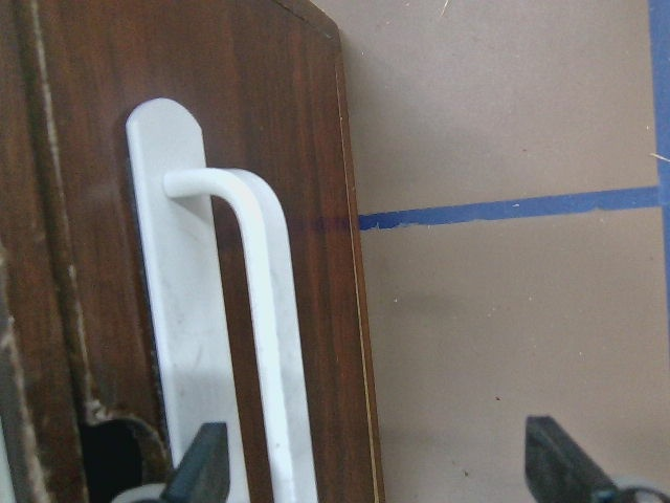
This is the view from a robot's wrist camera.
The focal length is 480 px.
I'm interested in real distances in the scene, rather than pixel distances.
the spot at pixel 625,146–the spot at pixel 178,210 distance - 21.0 cm.
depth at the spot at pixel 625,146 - 23.3 cm.
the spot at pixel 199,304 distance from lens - 14.9 cm.
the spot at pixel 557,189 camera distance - 24.8 cm.
